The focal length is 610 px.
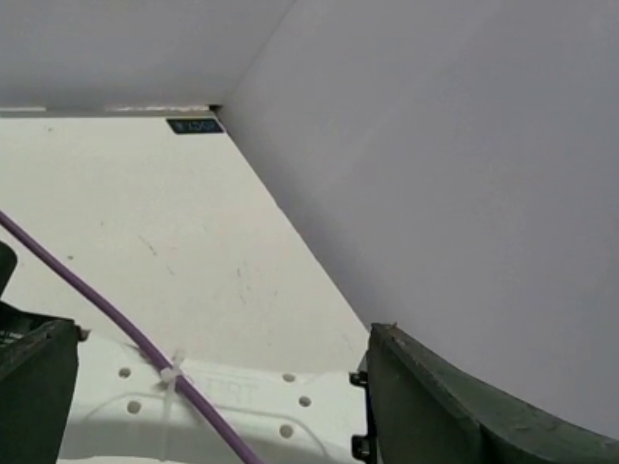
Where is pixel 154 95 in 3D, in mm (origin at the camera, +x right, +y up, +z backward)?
(-239, 209, -927)

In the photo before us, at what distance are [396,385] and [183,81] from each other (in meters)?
0.888

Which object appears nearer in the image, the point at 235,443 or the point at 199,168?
the point at 235,443

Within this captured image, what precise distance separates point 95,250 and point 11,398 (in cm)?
62.0

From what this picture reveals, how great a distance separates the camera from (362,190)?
3.067ft

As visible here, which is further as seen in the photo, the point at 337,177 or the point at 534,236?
the point at 337,177

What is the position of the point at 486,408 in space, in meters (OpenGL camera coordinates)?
(0.026, -0.026, -0.093)

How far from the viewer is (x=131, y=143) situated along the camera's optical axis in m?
0.850

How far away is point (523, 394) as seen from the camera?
834mm

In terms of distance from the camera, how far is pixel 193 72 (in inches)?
36.95

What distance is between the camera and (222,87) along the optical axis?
1.022 meters

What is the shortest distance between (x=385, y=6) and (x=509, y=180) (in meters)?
0.294

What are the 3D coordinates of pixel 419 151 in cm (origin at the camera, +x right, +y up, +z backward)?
(15.0, 11.1, -87.3)

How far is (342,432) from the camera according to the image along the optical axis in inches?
13.18

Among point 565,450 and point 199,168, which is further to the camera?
point 199,168

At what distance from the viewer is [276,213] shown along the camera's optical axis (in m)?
0.957

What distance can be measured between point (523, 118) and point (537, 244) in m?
0.157

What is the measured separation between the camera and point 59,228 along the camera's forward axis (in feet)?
2.226

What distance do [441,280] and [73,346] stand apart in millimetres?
775

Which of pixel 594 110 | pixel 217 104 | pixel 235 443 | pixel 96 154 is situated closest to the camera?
pixel 235 443

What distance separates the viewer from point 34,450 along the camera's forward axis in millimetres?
114

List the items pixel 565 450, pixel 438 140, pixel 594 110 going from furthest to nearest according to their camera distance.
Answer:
pixel 438 140, pixel 594 110, pixel 565 450

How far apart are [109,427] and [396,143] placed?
25.94 inches
